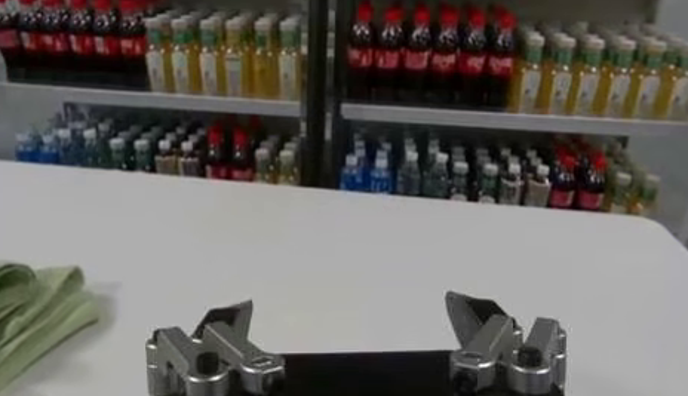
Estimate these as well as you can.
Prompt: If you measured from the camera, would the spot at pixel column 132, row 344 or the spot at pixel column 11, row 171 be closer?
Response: The spot at pixel column 132, row 344

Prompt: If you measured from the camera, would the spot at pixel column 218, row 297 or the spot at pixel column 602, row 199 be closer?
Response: The spot at pixel column 218, row 297

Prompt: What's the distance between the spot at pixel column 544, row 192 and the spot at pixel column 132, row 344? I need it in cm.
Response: 117.3 cm

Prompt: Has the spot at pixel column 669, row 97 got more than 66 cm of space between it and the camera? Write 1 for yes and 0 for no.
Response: 1

